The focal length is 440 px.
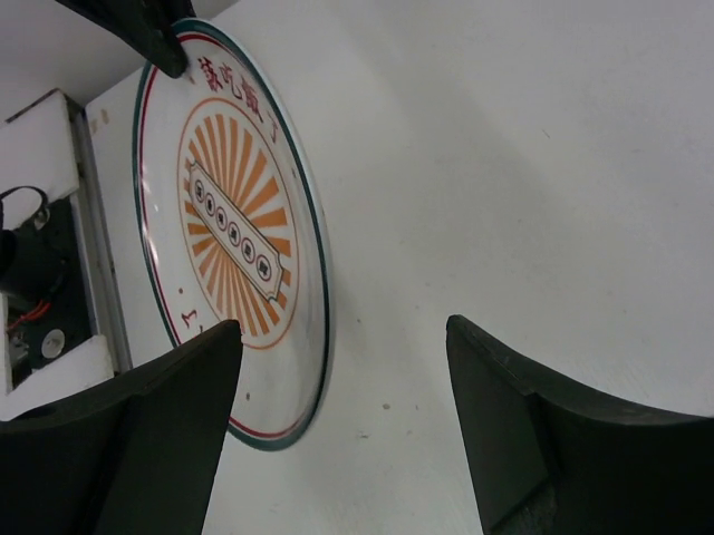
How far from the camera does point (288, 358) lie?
176mm

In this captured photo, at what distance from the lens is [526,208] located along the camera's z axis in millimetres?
336

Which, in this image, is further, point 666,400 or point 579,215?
point 579,215

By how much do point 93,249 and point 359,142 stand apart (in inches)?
12.57

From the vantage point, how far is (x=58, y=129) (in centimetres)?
57.9

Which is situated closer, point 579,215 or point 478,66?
point 579,215

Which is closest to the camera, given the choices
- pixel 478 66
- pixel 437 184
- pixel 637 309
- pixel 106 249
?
pixel 637 309

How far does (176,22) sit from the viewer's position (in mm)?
167

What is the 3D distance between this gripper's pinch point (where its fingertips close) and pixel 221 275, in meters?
0.087

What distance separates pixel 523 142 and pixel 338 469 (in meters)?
0.291

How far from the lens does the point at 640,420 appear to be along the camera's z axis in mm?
60

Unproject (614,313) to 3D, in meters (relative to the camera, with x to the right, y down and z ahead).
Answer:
(0.170, 0.029, 0.292)

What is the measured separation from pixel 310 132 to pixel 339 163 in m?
0.054

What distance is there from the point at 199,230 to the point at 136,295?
0.881 ft

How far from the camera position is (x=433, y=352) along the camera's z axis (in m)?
0.318

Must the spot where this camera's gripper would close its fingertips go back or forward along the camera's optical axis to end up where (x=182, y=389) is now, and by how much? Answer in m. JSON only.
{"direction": "back", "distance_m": 0.049}

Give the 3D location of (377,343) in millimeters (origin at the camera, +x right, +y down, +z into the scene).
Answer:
(14, 55, 333)

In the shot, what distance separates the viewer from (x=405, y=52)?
0.430 metres

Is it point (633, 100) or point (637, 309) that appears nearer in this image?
point (637, 309)

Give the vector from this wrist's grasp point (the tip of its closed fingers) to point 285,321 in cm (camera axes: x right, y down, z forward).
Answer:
(-2.4, 0.1, 2.4)

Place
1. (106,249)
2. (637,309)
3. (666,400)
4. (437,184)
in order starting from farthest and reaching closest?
(106,249) → (437,184) → (637,309) → (666,400)

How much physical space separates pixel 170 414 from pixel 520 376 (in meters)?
0.075

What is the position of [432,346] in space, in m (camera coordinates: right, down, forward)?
(0.053, 0.055, 0.319)

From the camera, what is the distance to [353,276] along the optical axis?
36.4cm

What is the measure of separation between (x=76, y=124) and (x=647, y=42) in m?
0.663

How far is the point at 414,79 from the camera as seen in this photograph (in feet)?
1.360

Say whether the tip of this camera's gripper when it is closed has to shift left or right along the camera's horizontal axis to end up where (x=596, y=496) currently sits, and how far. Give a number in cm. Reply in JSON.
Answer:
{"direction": "right", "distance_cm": 3.7}
